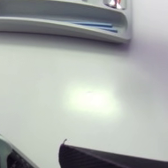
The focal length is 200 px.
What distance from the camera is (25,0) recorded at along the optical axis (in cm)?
44.6

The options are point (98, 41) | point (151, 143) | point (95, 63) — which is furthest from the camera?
point (98, 41)

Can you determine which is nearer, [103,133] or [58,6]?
[103,133]

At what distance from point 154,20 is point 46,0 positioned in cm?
26.7

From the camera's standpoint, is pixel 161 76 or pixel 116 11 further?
pixel 116 11

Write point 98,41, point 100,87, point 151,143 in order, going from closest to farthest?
point 151,143 < point 100,87 < point 98,41

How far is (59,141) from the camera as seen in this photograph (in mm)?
305

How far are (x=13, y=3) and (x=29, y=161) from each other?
416 mm

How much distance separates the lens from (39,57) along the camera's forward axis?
40.5cm

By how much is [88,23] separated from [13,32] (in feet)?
0.593

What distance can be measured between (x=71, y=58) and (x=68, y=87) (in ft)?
0.224

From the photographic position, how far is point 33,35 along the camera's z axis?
44.5 cm

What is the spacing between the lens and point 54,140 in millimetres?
306

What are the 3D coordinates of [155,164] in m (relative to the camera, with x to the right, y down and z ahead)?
(0.028, 0.027, 0.065)

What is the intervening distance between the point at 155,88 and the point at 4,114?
279mm

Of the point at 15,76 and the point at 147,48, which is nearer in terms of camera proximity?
the point at 15,76

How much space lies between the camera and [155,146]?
30.1 cm

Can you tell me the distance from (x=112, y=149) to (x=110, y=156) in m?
0.235

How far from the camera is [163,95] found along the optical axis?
35.0 centimetres

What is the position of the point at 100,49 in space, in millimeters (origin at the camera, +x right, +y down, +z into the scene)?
(37, -70, 412)

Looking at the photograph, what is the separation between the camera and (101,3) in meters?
0.437

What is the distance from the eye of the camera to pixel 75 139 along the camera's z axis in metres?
0.308

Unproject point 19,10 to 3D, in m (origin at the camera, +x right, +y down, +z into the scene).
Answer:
(-0.151, -0.192, 0.472)
